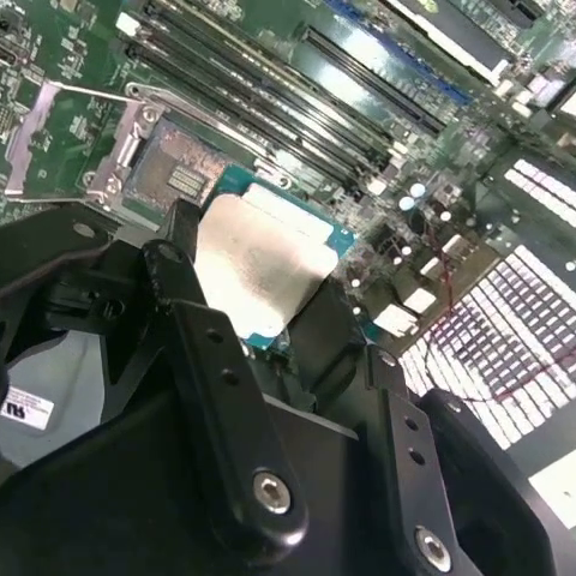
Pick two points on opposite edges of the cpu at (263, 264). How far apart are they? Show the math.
Actual size: about 4.3 cm
Endpoints: (199, 221), (311, 296)
Size in pixels = sqrt((311 - 199)^2 + (296 - 221)^2) = 135 px
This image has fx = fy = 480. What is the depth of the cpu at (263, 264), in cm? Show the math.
Distance from the camera = focal length * actual size / size in pixels = 480 * 4.3 / 135 = 15.3 cm
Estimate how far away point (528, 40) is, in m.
0.23
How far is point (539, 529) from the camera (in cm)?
8.4
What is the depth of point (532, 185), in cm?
23.4
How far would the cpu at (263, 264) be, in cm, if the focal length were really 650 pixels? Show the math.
Distance from the camera = focal length * actual size / size in pixels = 650 * 4.3 / 135 = 20.7 cm
